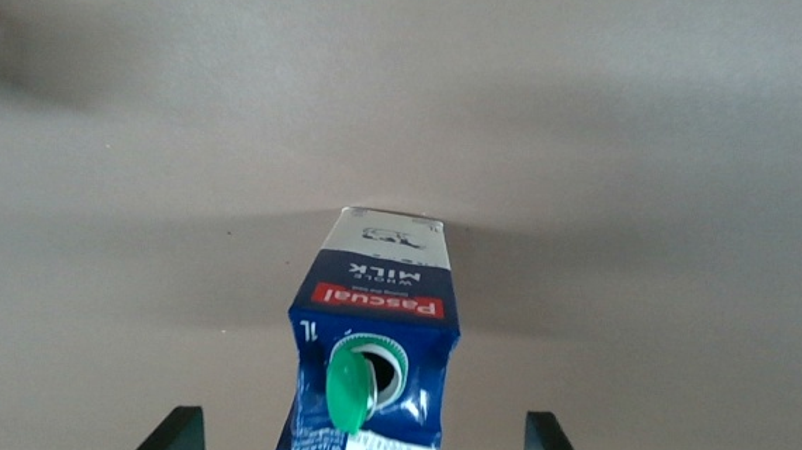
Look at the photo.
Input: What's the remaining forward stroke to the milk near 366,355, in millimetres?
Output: 56 millimetres.
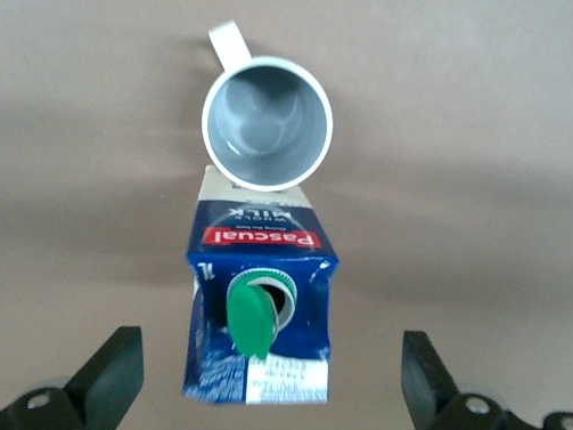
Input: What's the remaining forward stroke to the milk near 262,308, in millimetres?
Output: 17 millimetres.
